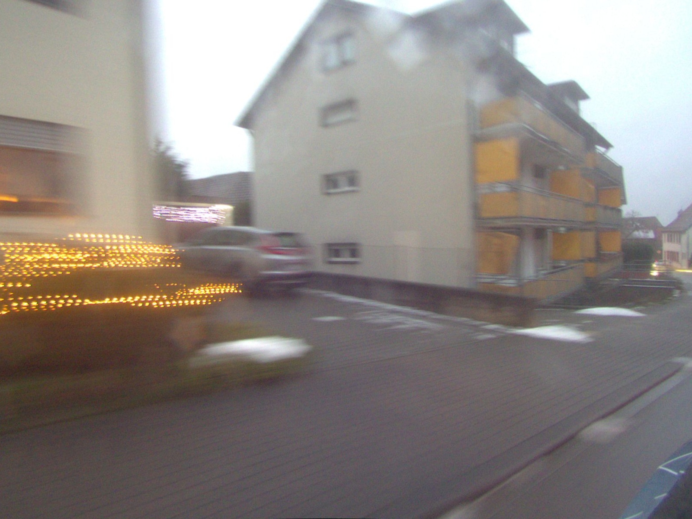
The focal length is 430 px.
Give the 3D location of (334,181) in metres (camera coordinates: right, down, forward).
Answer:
(-0.49, -3.30, 18.68)

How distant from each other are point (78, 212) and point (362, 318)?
4.95 m

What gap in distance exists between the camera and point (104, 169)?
6305 mm

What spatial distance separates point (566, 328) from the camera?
326 inches

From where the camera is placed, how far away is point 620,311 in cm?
1148

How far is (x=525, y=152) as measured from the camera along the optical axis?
17.4 meters

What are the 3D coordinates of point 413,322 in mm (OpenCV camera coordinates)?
(1215, 1110, 7875)

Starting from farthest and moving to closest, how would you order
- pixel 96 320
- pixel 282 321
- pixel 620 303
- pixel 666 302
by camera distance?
pixel 666 302
pixel 620 303
pixel 282 321
pixel 96 320

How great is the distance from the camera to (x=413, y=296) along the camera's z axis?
10.0 m

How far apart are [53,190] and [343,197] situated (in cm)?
1241

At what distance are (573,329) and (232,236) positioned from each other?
7.83 meters

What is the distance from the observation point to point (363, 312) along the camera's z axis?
8.77 m

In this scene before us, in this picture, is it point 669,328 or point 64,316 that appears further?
point 669,328

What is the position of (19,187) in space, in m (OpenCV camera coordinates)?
(-4.52, -0.97, 5.75)

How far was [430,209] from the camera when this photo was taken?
49.6 feet

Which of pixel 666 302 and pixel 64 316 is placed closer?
pixel 64 316

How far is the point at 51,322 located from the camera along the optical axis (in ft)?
11.0

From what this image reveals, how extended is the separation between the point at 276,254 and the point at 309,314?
7.14ft

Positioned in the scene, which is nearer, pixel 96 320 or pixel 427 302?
pixel 96 320

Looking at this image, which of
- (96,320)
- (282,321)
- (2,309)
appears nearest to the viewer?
(2,309)

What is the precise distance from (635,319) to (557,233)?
1188 cm

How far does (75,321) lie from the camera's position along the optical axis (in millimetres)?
3356

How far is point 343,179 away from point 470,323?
10729 millimetres
